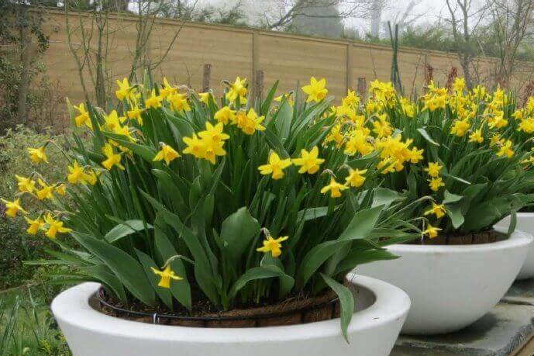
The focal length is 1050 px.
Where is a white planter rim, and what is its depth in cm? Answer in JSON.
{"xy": [231, 336], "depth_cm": 135.5}
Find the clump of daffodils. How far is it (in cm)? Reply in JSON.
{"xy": [218, 195], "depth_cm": 147.0}
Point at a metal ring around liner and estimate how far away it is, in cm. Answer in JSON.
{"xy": [190, 319], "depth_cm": 142.6}
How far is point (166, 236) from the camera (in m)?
1.43
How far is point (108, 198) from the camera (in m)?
1.54
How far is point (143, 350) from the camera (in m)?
1.36
